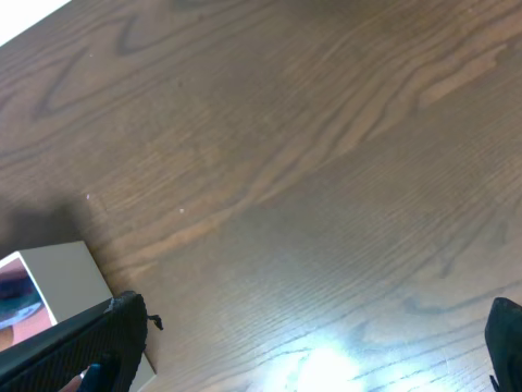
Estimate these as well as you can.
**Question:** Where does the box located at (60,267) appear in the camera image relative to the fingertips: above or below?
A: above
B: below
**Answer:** A

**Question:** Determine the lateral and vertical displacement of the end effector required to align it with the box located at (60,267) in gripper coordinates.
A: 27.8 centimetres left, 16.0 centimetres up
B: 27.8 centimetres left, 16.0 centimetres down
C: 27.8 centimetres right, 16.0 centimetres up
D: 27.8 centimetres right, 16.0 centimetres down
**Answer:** B

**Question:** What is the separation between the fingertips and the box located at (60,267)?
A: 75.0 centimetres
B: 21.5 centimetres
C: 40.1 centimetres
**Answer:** C

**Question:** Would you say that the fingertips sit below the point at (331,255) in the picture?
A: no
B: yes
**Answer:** B

